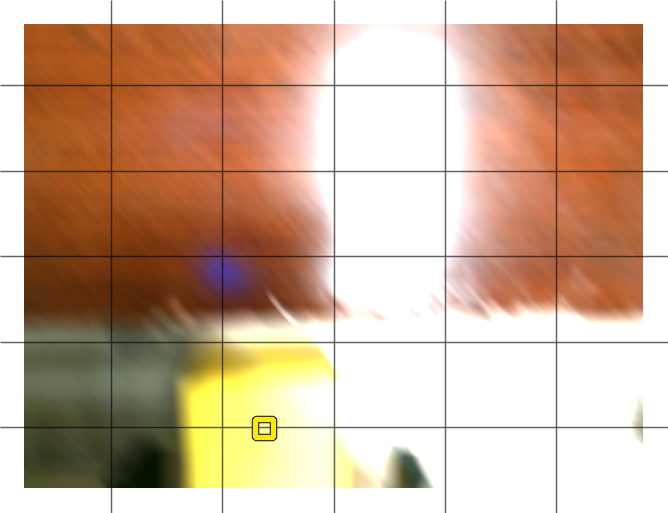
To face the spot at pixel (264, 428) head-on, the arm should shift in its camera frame up.
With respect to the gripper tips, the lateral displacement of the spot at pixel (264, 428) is 3 millimeters left.
